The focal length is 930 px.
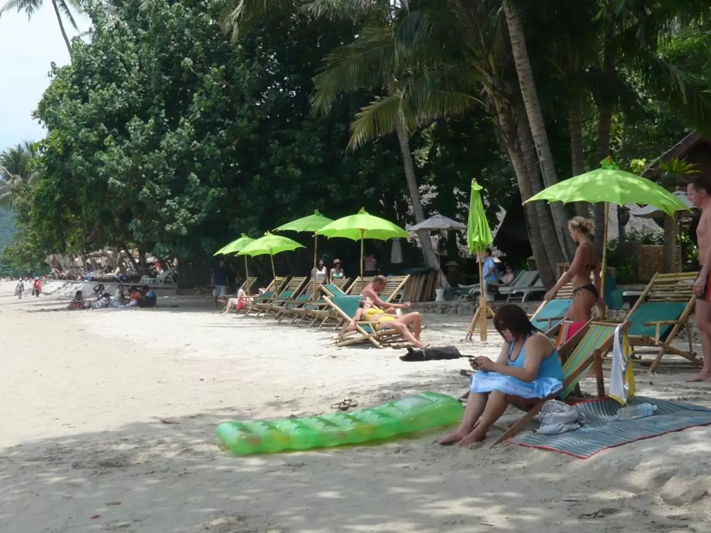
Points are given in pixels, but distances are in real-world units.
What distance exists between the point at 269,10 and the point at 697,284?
1754 cm

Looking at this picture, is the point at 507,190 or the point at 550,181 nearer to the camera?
the point at 550,181

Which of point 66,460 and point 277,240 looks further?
point 277,240

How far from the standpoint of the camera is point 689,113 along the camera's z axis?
1657 cm

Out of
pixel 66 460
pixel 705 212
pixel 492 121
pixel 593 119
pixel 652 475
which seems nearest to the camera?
pixel 652 475

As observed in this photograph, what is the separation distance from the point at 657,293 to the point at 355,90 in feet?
44.4

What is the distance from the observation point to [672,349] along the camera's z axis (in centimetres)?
841

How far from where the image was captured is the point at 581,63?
55.3 ft

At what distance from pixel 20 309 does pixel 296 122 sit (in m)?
12.8

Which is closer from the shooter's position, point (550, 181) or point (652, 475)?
point (652, 475)

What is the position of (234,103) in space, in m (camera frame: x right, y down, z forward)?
(-3.29, -4.42, 25.31)

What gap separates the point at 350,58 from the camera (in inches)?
743

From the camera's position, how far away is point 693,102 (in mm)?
16483

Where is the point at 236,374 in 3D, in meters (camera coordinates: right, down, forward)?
(-1.27, 1.15, 9.79)

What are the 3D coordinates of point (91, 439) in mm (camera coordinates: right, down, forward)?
(-1856, 1214, 6432)

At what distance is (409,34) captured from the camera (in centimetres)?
1639

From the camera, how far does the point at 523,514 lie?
163 inches

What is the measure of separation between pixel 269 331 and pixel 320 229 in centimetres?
234

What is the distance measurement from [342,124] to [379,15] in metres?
4.14

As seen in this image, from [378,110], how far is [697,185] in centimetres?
1165

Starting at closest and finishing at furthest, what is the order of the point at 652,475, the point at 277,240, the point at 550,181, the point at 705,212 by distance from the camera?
the point at 652,475 < the point at 705,212 < the point at 550,181 < the point at 277,240

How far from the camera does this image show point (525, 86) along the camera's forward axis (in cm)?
1465

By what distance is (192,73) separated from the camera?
25.7 m
